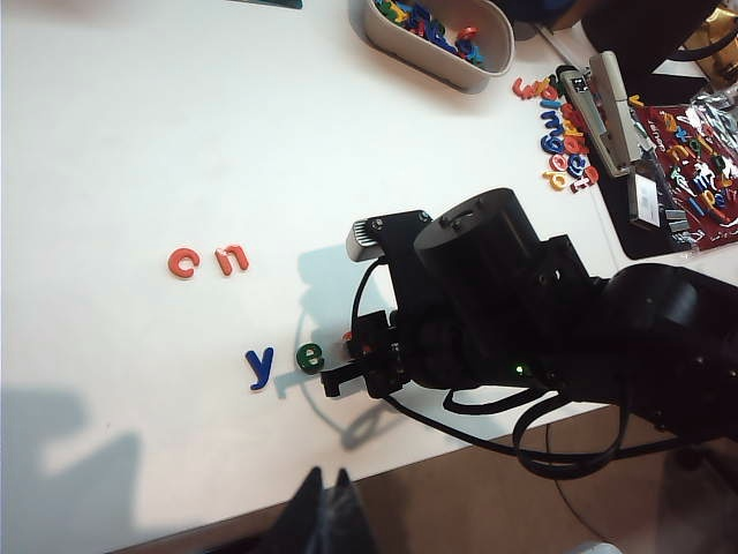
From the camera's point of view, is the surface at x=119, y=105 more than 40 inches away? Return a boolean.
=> false
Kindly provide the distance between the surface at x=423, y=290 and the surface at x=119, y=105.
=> Looks like 30.9 centimetres.
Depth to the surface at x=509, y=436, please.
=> 51.7 centimetres from the camera.
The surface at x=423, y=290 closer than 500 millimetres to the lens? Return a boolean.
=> true
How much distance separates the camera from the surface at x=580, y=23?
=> It's 78.8 centimetres away.
